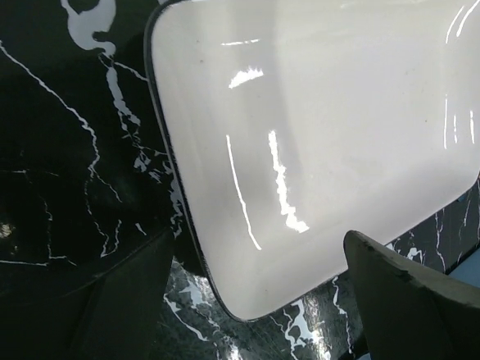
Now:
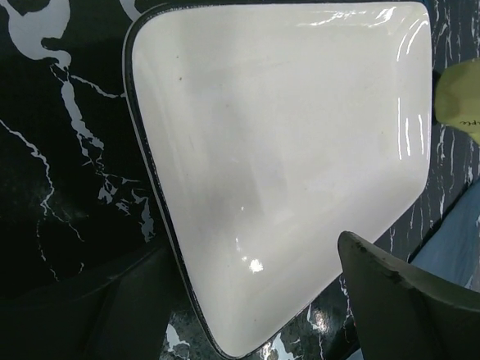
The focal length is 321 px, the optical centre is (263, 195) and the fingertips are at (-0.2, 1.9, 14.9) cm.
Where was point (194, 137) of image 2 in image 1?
[216, 117]
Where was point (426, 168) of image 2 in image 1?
[478, 160]
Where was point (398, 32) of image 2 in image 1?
[449, 10]
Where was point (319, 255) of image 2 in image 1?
[333, 240]
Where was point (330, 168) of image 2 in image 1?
[361, 154]
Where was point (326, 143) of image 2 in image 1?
[357, 128]
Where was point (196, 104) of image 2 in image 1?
[219, 87]
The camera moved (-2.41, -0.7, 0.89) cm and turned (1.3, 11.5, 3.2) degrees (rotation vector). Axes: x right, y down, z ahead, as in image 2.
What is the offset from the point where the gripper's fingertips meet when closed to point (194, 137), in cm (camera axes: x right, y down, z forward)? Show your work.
In image 1: (216, 117)
Lens distortion: small
Corrected for the turn = (216, 117) rotated by (-1.3, -11.5, -3.2) degrees = (143, 126)
Shift in x = 143 − 194 = -51 px
Pixels from centre = 143 − 263 = -120 px
Depth = (focal length × move right − pixels from centre × move ahead) / shift = (321 × (-2.41) − (-120) × 0.89) / (-51) = (-773.61 − (-106.8)) / (-51) = -666.81 / (-51) = 13.1 cm
Right of the camera = (x − centre x) × depth / focal length = (194 − 263) × 13.1 / 321 = -2.8 cm
Down from the camera = (y − centre y) × depth / focal length = (137 − 195) × 13.1 / 321 = -2.4 cm
From the fingertips = (right, down, depth) − fingertips = (-2.8, -2.4, 13.1) − (-0.2, 1.9, 14.9) = (-2.6, -4.3, -1.8) cm
Between the fingers? no
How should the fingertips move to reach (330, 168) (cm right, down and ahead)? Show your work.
In image 1: (361, 154)
Lens distortion: small
Corrected for the turn = (361, 154) rotated by (-1.3, -11.5, -3.2) degrees = (292, 159)
Shift in x = 292 − 330 = -38 px
Pixels from centre = 292 − 263 = 29 px
Depth = (focal length × move right − pixels from centre × move ahead) / shift = (321 × (-2.41) − 29 × 0.89) / (-38) = (-773.61 − 25.81) / (-38) = -799.42 / (-38) = 21.0 cm
Right of the camera = (x − centre x) × depth / focal length = (330 − 263) × 21.0 / 321 = 4.4 cm
Down from the camera = (y − centre y) × depth / focal length = (168 − 195) × 21.0 / 321 = -1.8 cm
From the fingertips = (right, down, depth) − fingertips = (4.4, -1.8, 21.0) − (-0.2, 1.9, 14.9) = (4.6, -3.7, 6.1) cm
Between the fingers? no
